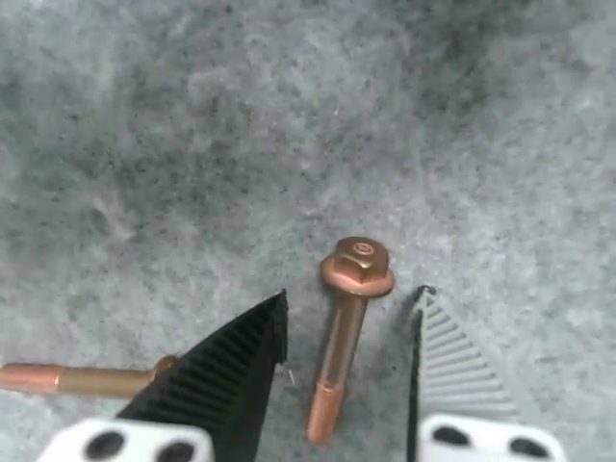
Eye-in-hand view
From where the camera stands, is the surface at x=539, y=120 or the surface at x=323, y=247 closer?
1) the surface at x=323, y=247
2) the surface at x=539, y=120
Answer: 2
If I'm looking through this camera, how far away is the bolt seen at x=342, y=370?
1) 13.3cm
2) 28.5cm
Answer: 1
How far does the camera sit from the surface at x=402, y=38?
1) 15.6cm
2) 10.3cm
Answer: 2
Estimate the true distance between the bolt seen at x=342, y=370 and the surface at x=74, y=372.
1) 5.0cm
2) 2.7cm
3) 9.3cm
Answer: 3
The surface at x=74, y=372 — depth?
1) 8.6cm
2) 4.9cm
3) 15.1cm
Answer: 3
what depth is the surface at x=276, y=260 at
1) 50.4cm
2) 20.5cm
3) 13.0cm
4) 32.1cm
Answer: 3
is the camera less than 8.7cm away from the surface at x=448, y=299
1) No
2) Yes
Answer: 1
